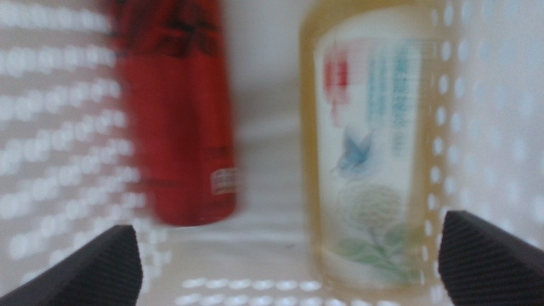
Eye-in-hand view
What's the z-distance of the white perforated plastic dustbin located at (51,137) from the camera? 0.212 m from the camera.
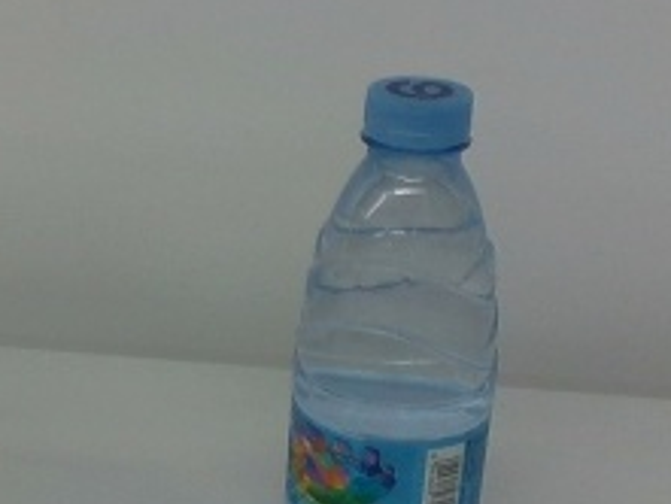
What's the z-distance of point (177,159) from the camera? 0.647 m from the camera.
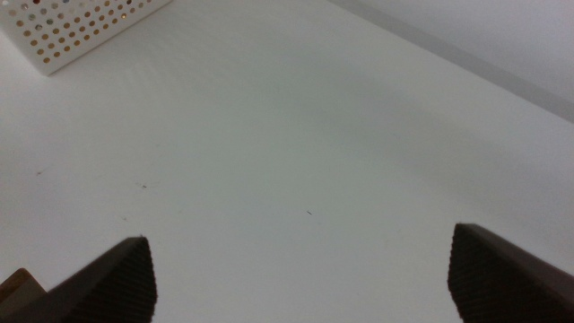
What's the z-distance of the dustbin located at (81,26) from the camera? 0.570 m from the camera.
